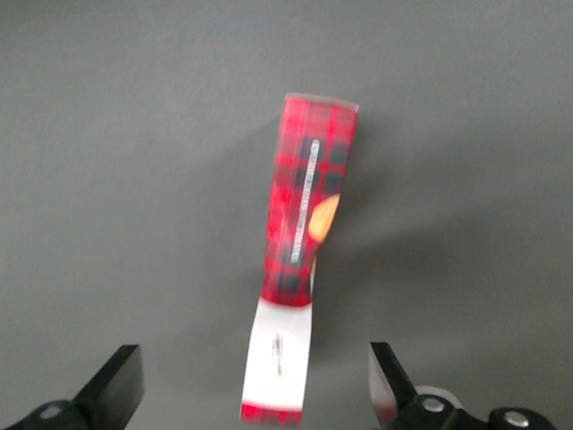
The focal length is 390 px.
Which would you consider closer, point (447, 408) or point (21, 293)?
point (447, 408)

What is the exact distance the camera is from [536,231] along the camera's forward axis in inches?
12.49

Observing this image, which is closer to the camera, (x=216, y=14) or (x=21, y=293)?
(x=216, y=14)

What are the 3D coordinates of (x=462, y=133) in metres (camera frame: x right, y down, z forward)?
(0.137, -0.063, 0.304)

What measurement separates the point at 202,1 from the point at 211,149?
110 millimetres

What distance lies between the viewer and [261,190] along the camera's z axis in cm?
31.8

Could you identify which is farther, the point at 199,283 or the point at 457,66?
the point at 199,283

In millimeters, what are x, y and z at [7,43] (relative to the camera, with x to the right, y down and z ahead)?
(-218, -134, 301)

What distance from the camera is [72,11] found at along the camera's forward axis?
0.969ft

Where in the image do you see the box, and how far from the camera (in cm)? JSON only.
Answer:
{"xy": [304, 216], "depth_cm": 21.9}

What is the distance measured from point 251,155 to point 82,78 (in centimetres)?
14.6

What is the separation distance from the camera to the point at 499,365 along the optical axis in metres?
0.34

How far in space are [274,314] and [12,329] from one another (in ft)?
0.90

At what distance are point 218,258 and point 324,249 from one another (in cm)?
9.0

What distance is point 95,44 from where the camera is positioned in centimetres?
30.0

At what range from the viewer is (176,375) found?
13.94 inches

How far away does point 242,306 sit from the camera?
338 millimetres

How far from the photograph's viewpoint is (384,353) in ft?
0.44
